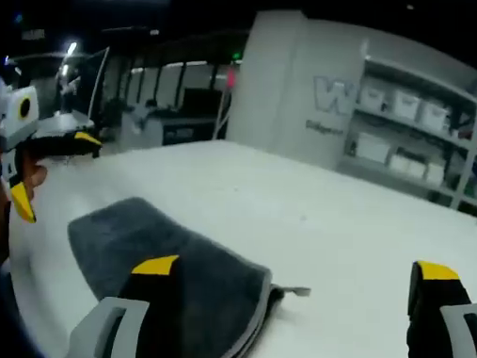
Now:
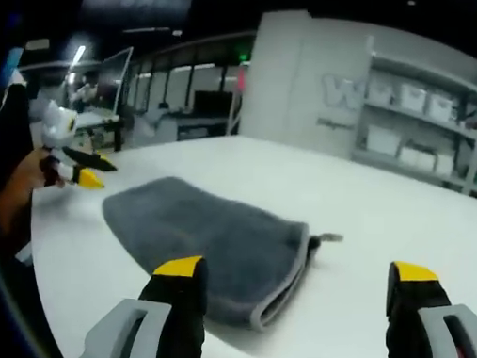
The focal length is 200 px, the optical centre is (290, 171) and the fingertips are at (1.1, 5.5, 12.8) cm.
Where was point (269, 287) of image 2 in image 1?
[220, 349]
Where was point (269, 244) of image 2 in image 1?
[226, 293]
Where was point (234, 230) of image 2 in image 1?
[191, 273]
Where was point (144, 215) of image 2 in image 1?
[104, 246]
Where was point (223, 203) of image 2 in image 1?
[184, 236]
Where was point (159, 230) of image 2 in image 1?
[117, 264]
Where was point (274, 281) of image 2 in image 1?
[226, 341]
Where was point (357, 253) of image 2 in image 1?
[331, 295]
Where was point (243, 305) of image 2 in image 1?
out of view
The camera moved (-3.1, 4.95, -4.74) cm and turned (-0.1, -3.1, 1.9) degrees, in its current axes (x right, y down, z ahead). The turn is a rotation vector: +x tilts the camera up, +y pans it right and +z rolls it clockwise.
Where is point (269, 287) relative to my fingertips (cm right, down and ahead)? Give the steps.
Match in image 1: (220, 349)
Lens distortion: too large to triangulate
Estimated depth ≈ 16.7 cm
Right of the camera ≈ -2.0 cm
Down from the camera ≈ 11.1 cm
From the fingertips = (right, down, depth) − fingertips = (-2.0, 11.1, 16.7) − (1.1, 5.5, 12.8) = (-3.1, 5.6, 3.9) cm
If I closed now, would that point be between the fingertips? no
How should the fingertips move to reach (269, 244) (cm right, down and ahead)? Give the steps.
Match in image 1: (226, 293)
Lens distortion: too large to triangulate
Estimated depth ≈ 23.9 cm
Right of the camera ≈ -2.7 cm
Down from the camera ≈ 9.2 cm
From the fingertips = (right, down, depth) − fingertips = (-2.7, 9.2, 23.9) − (1.1, 5.5, 12.8) = (-3.8, 3.7, 11.1) cm
If I closed now, would that point be between the fingertips? no
